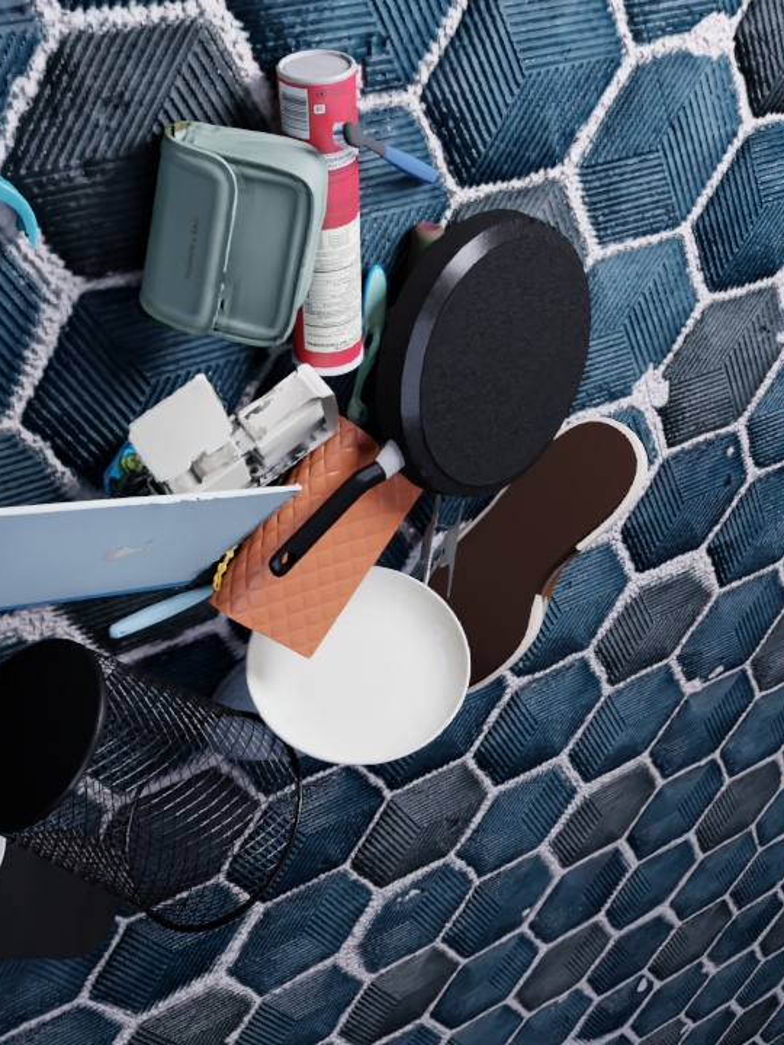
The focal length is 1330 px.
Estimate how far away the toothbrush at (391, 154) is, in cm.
88.1
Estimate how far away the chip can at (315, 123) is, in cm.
89.6
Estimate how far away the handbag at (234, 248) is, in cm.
83.8
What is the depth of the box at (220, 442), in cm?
90.8
